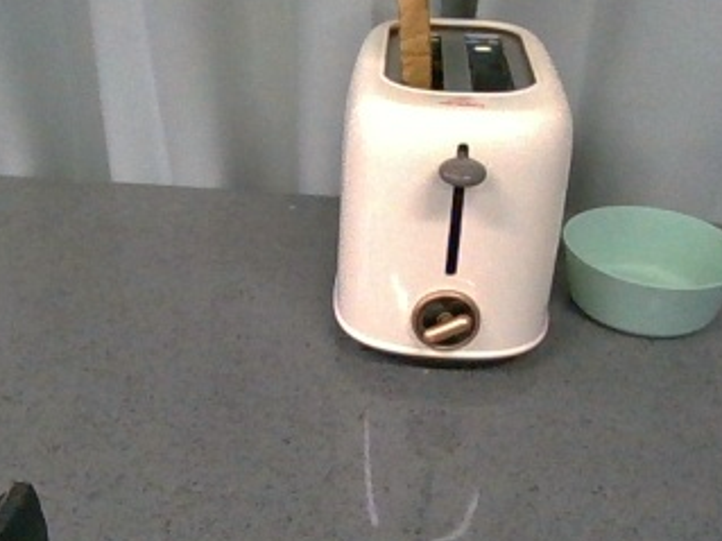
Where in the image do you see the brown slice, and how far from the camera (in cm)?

(410, 3), 54 cm

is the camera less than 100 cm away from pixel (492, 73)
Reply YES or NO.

YES.

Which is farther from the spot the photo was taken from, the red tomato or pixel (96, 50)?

No red tomato visible.

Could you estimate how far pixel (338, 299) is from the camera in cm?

57

